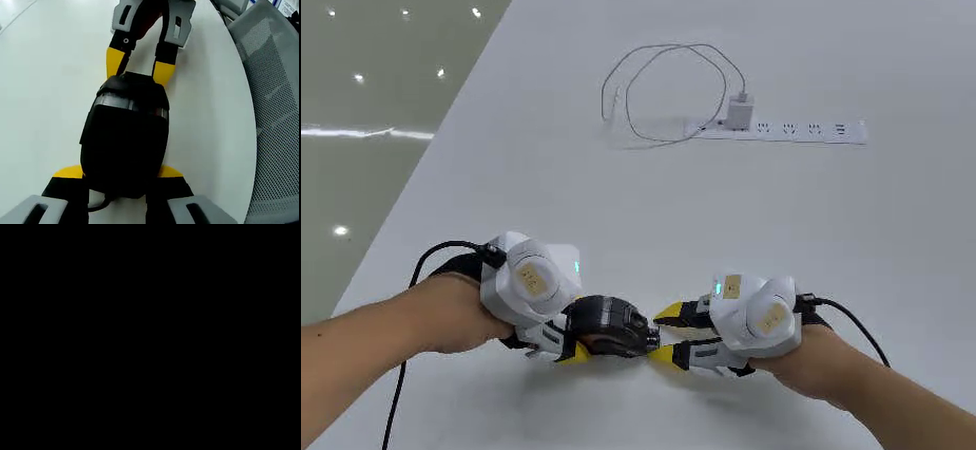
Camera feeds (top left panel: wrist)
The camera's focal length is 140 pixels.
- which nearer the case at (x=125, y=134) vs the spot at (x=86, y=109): The case at (x=125, y=134)
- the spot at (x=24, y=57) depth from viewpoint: 16.0 cm
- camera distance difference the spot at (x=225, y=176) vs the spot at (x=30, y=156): 4.6 cm
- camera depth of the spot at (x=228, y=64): 23.1 cm
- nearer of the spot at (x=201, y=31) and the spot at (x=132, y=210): The spot at (x=132, y=210)
